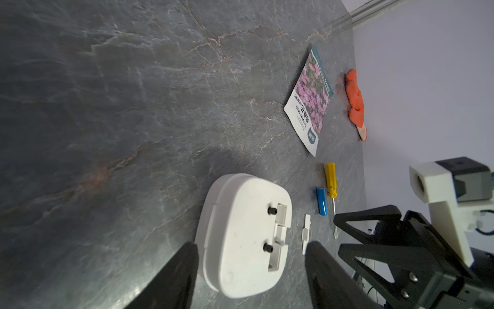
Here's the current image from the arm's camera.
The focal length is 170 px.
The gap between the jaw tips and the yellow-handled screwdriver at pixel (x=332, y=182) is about 297 mm.
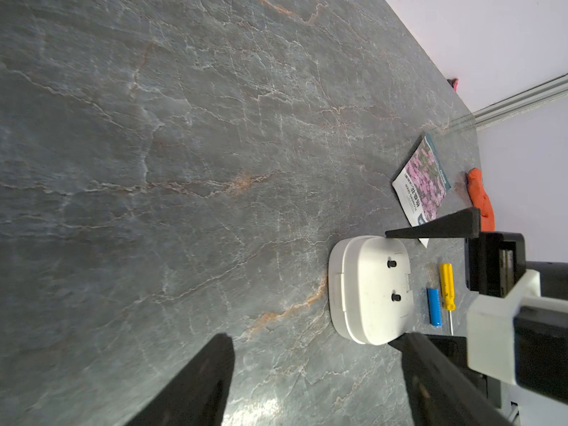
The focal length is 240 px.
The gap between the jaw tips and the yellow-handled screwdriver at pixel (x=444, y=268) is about 354 mm.
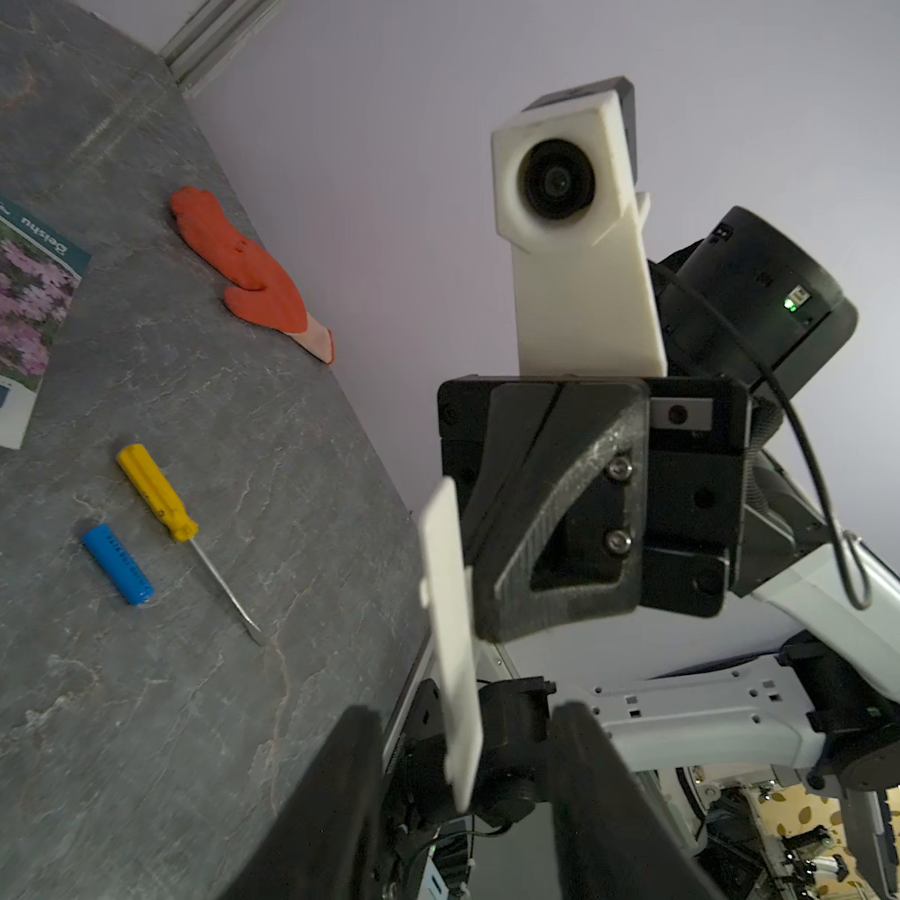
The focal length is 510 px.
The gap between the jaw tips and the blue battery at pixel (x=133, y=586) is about 278 mm.
